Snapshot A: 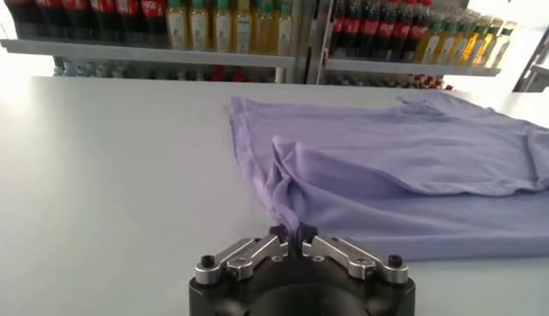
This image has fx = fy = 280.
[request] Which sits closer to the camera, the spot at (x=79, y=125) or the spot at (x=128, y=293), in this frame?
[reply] spot at (x=128, y=293)
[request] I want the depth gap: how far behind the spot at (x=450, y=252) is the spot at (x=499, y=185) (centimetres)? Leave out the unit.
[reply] 6.7
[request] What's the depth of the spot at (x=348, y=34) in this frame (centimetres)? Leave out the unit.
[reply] 102.6
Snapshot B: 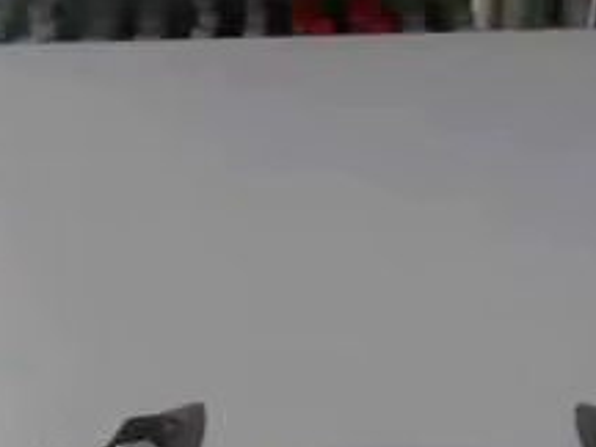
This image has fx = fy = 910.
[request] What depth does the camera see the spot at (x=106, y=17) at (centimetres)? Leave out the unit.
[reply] 126.9
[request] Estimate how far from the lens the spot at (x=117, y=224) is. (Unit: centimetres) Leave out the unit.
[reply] 43.7
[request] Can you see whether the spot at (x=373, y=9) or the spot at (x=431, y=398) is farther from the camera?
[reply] spot at (x=373, y=9)
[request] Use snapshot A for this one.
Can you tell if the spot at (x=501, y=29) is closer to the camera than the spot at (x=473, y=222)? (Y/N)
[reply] N.
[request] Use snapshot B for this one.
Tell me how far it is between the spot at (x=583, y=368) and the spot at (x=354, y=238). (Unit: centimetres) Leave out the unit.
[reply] 12.3
